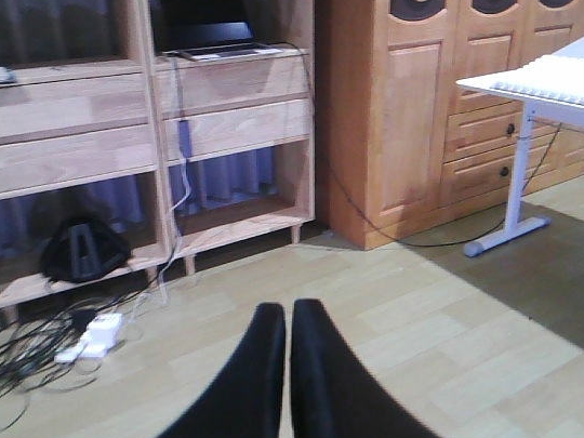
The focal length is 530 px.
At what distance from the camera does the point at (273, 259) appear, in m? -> 2.067 metres
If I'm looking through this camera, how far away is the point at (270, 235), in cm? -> 225.1 centimetres
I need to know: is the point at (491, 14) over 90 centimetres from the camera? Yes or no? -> yes
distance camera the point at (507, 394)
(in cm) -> 141.0 centimetres
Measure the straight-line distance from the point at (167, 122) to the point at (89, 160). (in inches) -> 10.3 inches
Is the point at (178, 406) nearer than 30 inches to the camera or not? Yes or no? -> no
